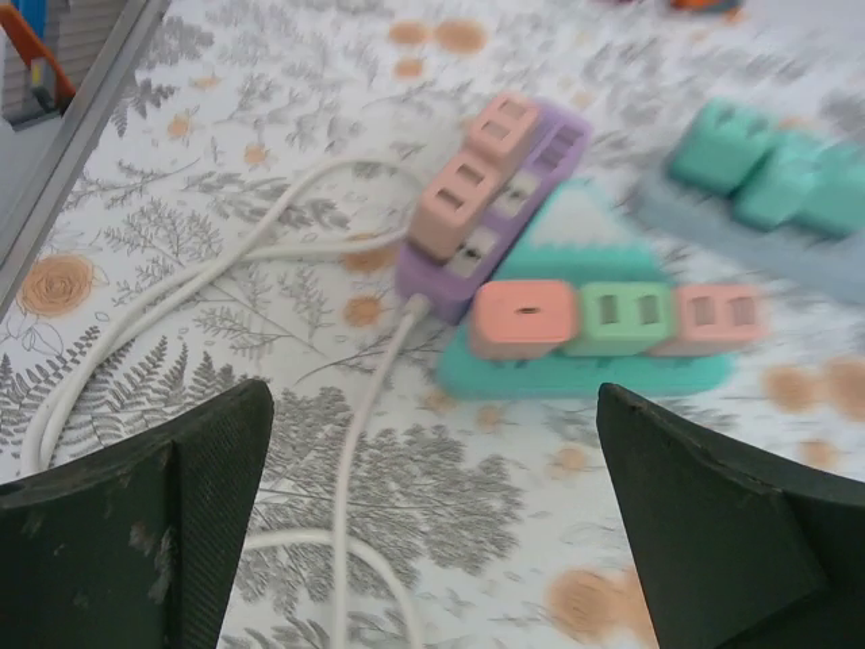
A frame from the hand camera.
Q: Measure how far the purple socket strip at pixel 534,168 is from the gripper's fingertips.
A: 8.4 inches
Q: The gripper must shift which way to line up with the pale blue socket strip at pixel 703,223, left or right?
A: right
Q: How far laterally do the gripper fingers have to travel to be aligned with the teal socket strip at pixel 568,372?
A: right: 2.7 inches
Q: remaining fingertip advance to the pale blue socket strip at pixel 703,223?
A: 6.9 inches
Q: How far does the arm still need to advance before the fingertips are even with the teal socket strip at pixel 568,372?
A: 2.9 inches
